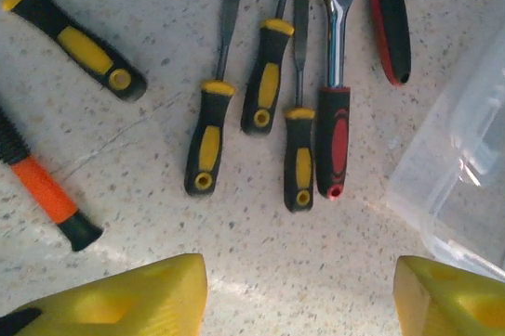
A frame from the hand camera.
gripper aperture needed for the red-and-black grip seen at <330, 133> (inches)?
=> roughly 0.7 in
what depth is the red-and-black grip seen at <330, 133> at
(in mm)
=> Roughly 202 mm.
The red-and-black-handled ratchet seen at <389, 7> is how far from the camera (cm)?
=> 19.8 cm from the camera.
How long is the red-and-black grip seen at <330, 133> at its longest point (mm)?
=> 64 mm or so.
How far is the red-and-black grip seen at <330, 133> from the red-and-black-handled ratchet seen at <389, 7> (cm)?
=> About 7.6 cm apart.
